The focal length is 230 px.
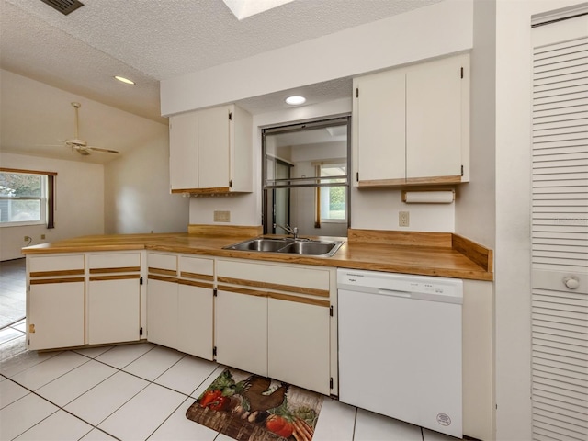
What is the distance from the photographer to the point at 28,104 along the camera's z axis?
3.23m

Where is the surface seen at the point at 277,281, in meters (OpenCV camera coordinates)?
(-0.11, 0.39, 1.50)

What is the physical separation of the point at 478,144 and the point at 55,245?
3117 mm

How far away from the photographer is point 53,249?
1785 millimetres

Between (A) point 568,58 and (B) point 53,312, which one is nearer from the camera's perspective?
(A) point 568,58

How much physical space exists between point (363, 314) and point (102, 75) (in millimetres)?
3196

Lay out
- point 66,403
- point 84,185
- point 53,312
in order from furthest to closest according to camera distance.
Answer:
1. point 84,185
2. point 53,312
3. point 66,403

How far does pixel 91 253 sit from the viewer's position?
1.87 meters

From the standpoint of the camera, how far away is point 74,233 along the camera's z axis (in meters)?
6.01

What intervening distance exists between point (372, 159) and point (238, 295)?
1.34 m

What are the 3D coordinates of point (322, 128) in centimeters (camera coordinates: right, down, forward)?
(28, -88, 222)

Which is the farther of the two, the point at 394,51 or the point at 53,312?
the point at 53,312

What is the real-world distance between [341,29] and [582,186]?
163cm

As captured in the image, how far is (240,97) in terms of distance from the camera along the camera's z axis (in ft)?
6.64

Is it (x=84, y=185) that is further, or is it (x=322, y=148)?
(x=84, y=185)

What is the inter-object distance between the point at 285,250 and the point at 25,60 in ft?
9.90

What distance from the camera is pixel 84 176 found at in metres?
6.03

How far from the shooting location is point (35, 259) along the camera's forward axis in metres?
1.79

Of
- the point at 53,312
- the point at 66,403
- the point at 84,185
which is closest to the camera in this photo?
the point at 66,403

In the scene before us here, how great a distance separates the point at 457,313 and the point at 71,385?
95.8 inches

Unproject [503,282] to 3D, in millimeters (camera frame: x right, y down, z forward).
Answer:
(948, 281, 1054)

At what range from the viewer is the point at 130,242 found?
200 cm

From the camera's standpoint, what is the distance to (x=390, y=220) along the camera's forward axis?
1.88 meters
